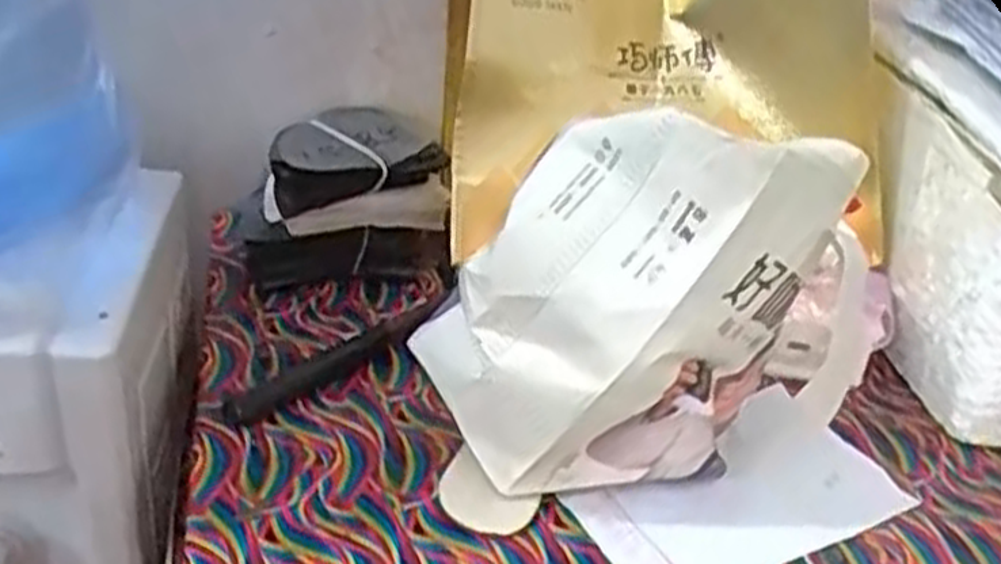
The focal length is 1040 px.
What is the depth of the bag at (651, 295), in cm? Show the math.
Opposite edges: (762, 142), (507, 497)
Real span ≈ 24.8 cm
Span in the image = √((762 − 507)² + (497 − 142)²) = 437 px
Depth = focal length × real span ÷ span in the image = 1040 × 24.8 ÷ 437 = 59.0 cm
